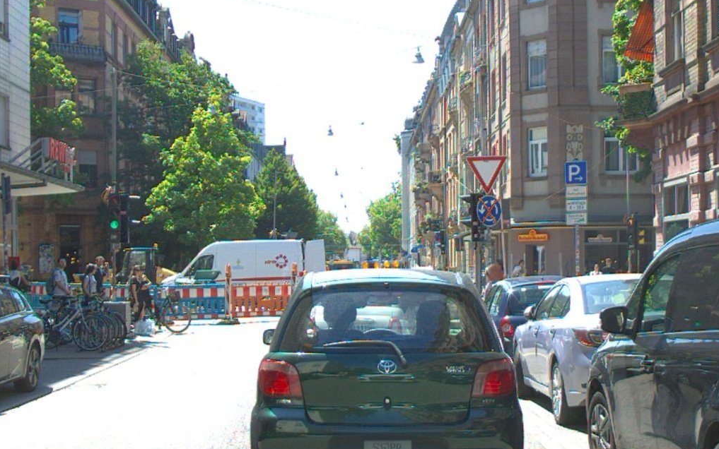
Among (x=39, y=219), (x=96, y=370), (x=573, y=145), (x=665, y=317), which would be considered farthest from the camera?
(x=39, y=219)

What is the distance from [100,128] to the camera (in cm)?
5997

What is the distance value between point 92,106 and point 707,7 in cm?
4429

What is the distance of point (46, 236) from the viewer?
5937 centimetres

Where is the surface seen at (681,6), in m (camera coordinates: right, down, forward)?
(6.52, -4.21, 23.12)

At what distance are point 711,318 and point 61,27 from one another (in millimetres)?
58039

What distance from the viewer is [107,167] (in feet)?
201

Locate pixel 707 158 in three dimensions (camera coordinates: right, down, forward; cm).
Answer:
(671, -121, 2192)

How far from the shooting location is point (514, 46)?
4938cm

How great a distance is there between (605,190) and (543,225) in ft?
11.1

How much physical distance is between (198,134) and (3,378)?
4093 centimetres

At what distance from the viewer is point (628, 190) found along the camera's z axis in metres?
47.7

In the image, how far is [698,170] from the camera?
73.4ft

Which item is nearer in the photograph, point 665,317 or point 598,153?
point 665,317

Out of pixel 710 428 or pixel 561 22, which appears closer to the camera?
pixel 710 428

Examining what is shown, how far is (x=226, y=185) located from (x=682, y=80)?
42.4 metres

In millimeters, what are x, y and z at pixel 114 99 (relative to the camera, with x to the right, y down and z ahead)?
(-13549, -6599, 63733)

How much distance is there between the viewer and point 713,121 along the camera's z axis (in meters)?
21.5

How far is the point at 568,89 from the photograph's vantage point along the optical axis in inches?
1882

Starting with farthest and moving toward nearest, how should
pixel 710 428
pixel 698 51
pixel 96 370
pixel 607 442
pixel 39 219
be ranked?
pixel 39 219 > pixel 698 51 > pixel 96 370 > pixel 607 442 > pixel 710 428

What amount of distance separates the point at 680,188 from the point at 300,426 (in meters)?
19.9

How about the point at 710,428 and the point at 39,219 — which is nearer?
the point at 710,428

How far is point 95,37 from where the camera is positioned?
2411 inches
